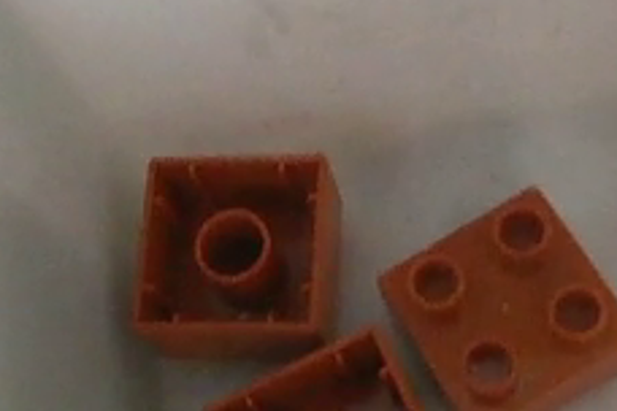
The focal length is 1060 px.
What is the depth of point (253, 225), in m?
0.181
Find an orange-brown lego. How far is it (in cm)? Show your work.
Position in the image: (504, 304)
Endpoints: (459, 229), (565, 402)
Span in pixels = sqrt((565 - 459)^2 + (402 - 229)^2) = 203 px
Real span: about 3.3 cm
Depth = focal length * real span / span in pixels = 1060 * 3.3 / 203 = 17.2 cm
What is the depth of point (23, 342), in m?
0.138
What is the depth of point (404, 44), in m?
0.173
